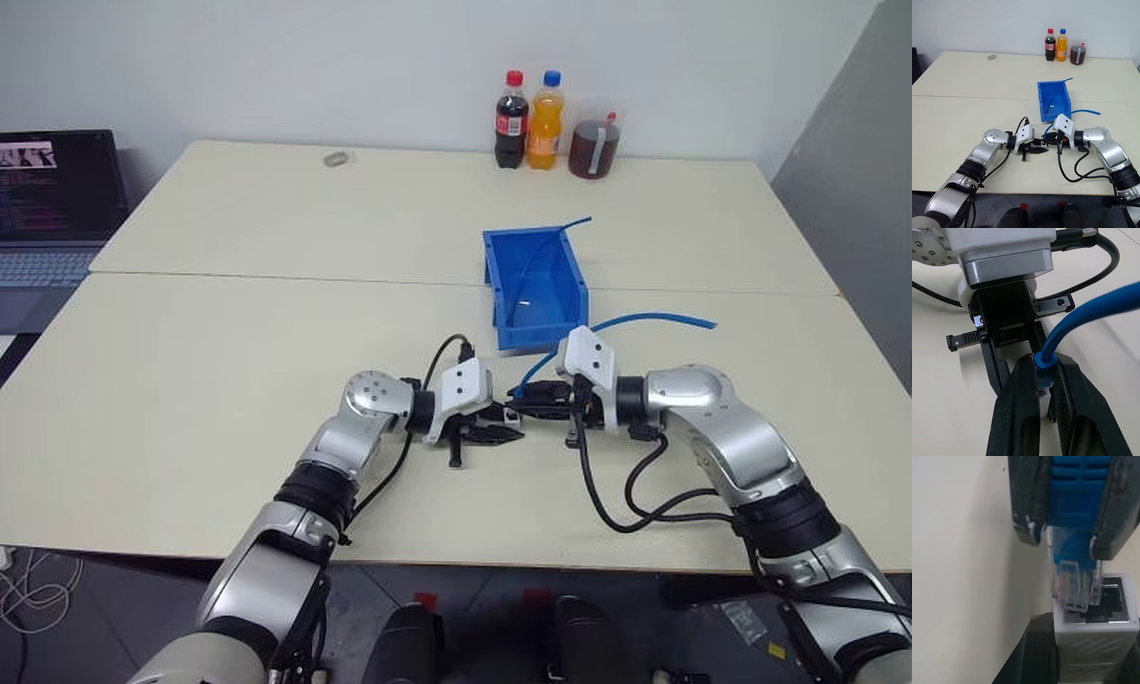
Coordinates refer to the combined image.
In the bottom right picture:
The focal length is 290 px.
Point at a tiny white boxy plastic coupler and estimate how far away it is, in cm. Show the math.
Location: (1093, 639)
Opposite edges: (1055, 632), (1139, 623)
Span in the image = sqrt((1139 - 1055)^2 + (632 - 623)^2) = 84 px
Physical span: about 2.1 cm
Distance = focal length * physical span / span in the image = 290 * 2.1 / 84 = 7.2 cm
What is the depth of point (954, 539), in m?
0.143
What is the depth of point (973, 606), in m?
0.118
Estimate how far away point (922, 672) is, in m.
0.101
